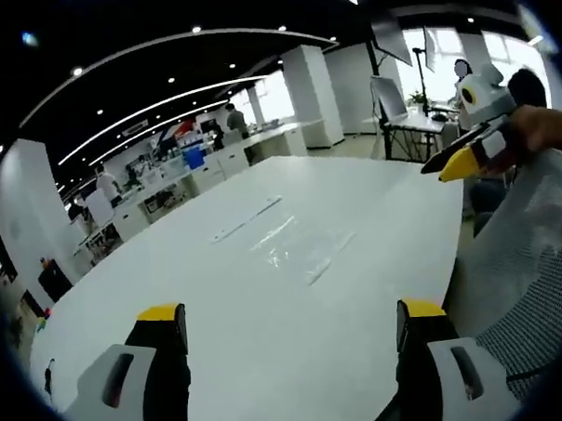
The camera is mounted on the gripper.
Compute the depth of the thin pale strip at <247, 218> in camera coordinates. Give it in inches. 26.3 inches, roughly.
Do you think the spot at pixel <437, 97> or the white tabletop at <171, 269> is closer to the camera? The white tabletop at <171, 269>, I think.
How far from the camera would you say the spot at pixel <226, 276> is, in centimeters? Maybe 44.2 centimeters.
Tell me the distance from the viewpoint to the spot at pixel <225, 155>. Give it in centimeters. Around 259.5 centimeters.
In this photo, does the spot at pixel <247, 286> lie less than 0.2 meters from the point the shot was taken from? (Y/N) N
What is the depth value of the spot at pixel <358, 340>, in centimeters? It's roughly 22.8 centimeters from the lens.
